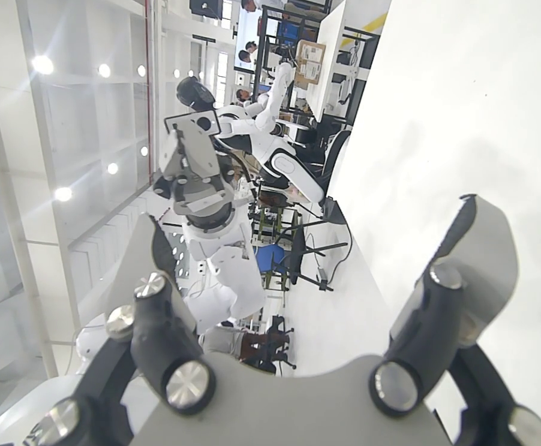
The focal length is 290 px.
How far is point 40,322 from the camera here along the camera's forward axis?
15.758 ft

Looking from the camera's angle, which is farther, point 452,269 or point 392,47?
point 392,47

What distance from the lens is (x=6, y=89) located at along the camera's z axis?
338.8cm

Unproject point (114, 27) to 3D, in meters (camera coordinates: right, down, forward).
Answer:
(-2.481, -3.197, 4.444)

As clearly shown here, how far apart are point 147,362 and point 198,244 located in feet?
1.135

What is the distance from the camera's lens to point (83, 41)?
159.11 inches

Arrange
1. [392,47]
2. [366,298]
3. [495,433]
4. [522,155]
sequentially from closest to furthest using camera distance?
[495,433]
[522,155]
[392,47]
[366,298]

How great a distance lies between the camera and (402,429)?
2.02 inches

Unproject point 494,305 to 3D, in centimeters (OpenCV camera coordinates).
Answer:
(6.0, 2.2, 6.7)

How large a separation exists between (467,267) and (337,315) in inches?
109.74

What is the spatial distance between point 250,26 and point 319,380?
4.864 m

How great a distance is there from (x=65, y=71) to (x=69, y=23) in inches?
25.49

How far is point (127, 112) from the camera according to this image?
5.123m

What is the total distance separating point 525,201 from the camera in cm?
18.0

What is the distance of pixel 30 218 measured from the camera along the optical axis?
4233 millimetres

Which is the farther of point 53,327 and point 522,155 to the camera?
point 53,327

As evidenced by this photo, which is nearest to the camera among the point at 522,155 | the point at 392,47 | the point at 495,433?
the point at 495,433

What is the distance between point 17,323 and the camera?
466.4 cm

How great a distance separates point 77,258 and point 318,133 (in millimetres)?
4555

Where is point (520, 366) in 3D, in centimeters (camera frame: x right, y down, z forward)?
(17.5, 9.9, 17.4)

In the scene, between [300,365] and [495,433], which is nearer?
[495,433]

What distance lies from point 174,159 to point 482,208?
0.770 ft

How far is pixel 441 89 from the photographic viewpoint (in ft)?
0.957
